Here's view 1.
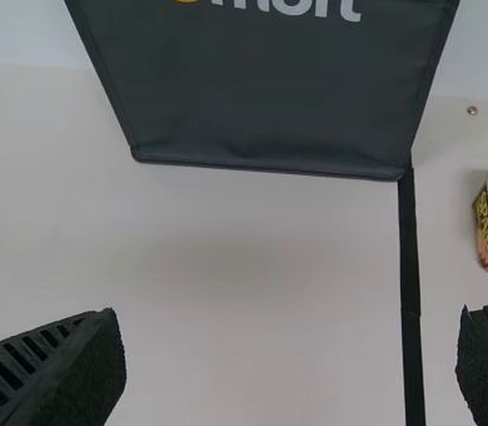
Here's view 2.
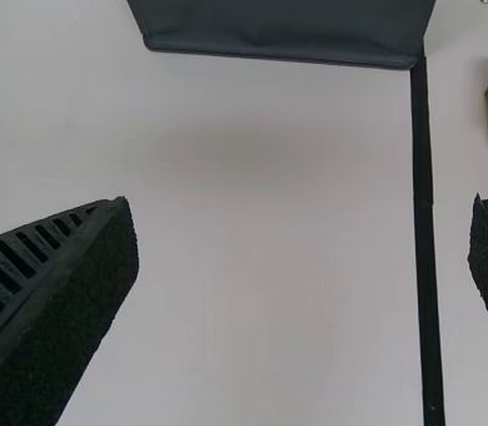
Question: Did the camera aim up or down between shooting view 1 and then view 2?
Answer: down

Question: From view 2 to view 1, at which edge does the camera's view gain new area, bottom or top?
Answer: top

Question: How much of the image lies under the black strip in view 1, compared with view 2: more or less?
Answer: less

